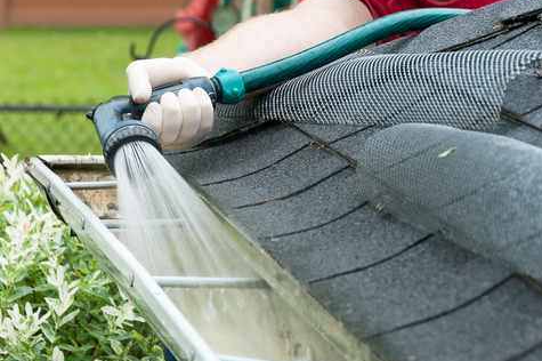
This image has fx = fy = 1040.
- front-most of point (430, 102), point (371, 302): point (371, 302)
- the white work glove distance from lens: 1.141 metres
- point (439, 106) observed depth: 1.058 metres
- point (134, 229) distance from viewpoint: 1.090 metres
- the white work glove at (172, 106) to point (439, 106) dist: 0.295 metres
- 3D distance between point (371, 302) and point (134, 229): 0.334 metres
